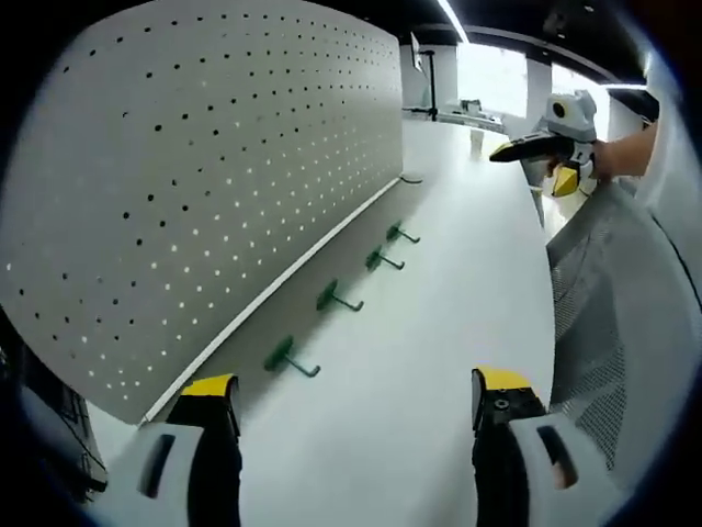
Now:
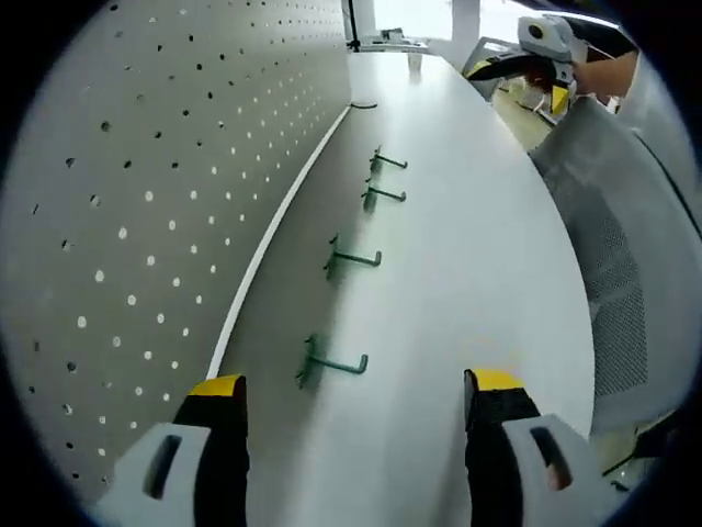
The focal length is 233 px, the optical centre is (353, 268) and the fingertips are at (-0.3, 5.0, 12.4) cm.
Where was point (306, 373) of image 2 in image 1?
[275, 362]
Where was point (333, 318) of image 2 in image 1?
[311, 335]
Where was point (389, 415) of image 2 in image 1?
[324, 412]
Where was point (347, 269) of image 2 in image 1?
[333, 307]
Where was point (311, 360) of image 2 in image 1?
[282, 355]
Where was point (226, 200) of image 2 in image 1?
[249, 246]
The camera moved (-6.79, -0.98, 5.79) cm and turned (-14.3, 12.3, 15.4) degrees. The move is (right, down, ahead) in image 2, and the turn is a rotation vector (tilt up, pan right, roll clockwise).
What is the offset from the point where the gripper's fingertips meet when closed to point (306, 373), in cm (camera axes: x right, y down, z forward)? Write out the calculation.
Same point in image 1: (275, 362)
Lens distortion: small
With the camera's turn undone = (275, 362) rotated by (14.3, -12.3, -15.4) degrees = (245, 329)
Disparity in x = 245 − 306 = -61 px
Pixels from centre = 245 − 353 = -108 px
Depth = (focal length × move right − pixels from centre × move ahead) ÷ disparity = (233 × (-6.79) − (-108) × 5.79) ÷ (-61) = (-1582.07 − (-625.32)) ÷ (-61) = -956.75 ÷ (-61) = 15.7 cm
Right of the camera ≈ -3.5 cm
Down from the camera ≈ 7.8 cm
Offset = (right, down, depth) − fingertips = (-3.5, 7.8, 15.7) − (-0.3, 5.0, 12.4) = (-3.2, 2.8, 3.3) cm
If I closed now, would that point be between the fingertips? no
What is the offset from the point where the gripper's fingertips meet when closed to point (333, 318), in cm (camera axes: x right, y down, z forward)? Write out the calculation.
Same point in image 1: (311, 335)
Lens distortion: small
With the camera's turn undone = (311, 335) rotated by (14.3, -12.3, -15.4) degrees = (272, 293)
Disparity in x = 272 − 333 = -61 px
Pixels from centre = 272 − 353 = -81 px
Depth = (focal length × move right − pixels from centre × move ahead) ÷ disparity = (233 × (-6.79) − (-81) × 5.79) ÷ (-61) = (-1582.07 − (-468.99)) ÷ (-61) = -1113.08 ÷ (-61) = 18.2 cm
Right of the camera = (x − centre x) × depth ÷ focal length = (333 − 353) × 18.2 ÷ 233 = -1.6 cm
Down from the camera = (y − centre y) × depth ÷ focal length = (318 − 268) × 18.2 ÷ 233 = 3.9 cm
Offset = (right, down, depth) − fingertips = (-1.6, 3.9, 18.2) − (-0.3, 5.0, 12.4) = (-1.3, -1.1, 5.8) cm
If I closed now, would that point be between the fingertips? no
